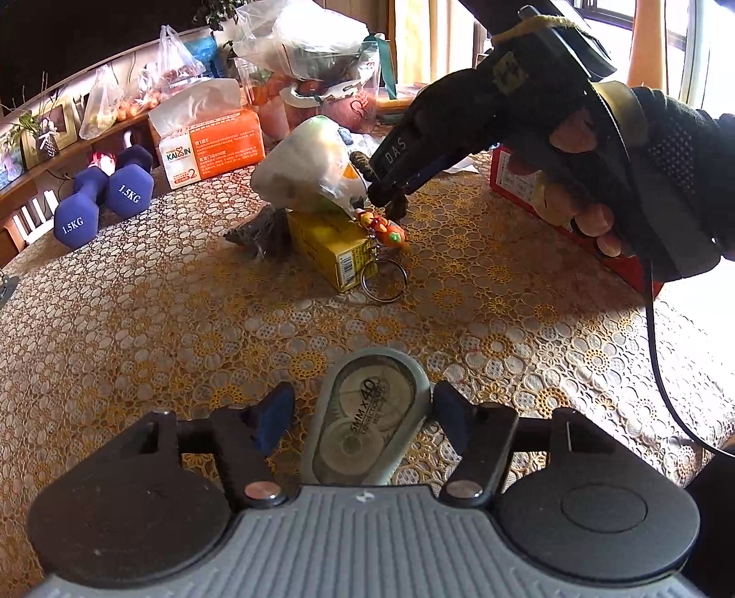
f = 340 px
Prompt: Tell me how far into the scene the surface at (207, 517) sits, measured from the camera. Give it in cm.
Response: I'd say 4.9 cm.

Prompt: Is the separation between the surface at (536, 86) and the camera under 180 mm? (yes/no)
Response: yes

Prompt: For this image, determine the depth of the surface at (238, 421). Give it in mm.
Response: I'd say 90 mm.

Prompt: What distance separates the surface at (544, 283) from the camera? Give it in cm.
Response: The depth is 22.1 cm.

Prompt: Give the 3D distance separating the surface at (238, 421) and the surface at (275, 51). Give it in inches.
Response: My estimate is 15.9 in.

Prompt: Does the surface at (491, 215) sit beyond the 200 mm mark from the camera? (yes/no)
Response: yes

